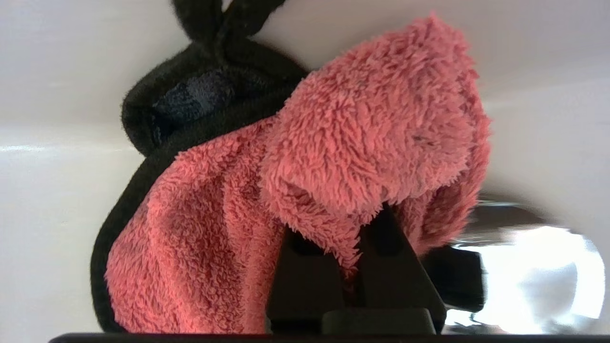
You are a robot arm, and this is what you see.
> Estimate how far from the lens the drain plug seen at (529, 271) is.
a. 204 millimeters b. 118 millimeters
b. 118 millimeters
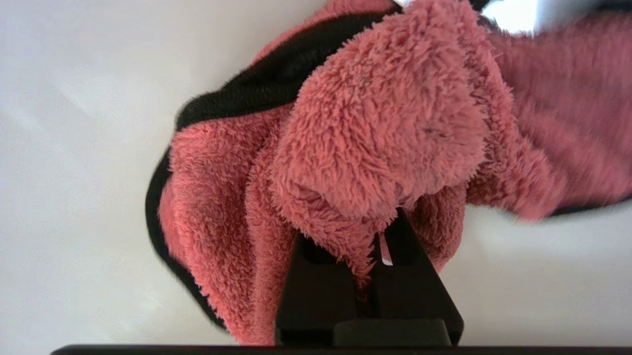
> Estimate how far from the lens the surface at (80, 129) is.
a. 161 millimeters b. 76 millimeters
a. 161 millimeters
